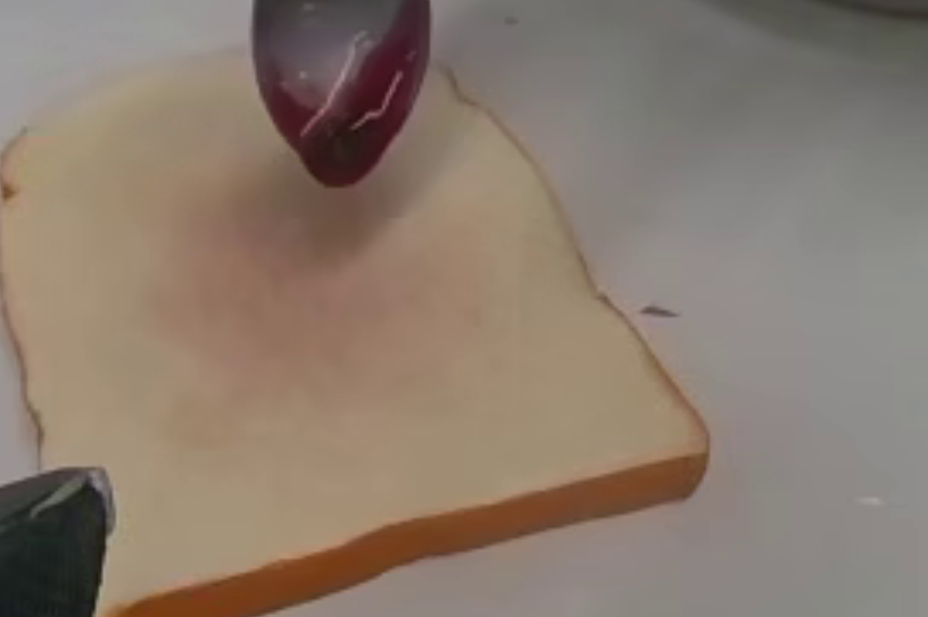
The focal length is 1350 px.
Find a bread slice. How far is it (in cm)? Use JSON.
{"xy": [322, 383], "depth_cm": 23.4}
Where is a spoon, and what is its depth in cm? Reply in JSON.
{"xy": [339, 5], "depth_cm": 23.8}
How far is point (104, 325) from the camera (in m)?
0.24
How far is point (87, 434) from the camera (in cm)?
22.6
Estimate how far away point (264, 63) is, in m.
0.24
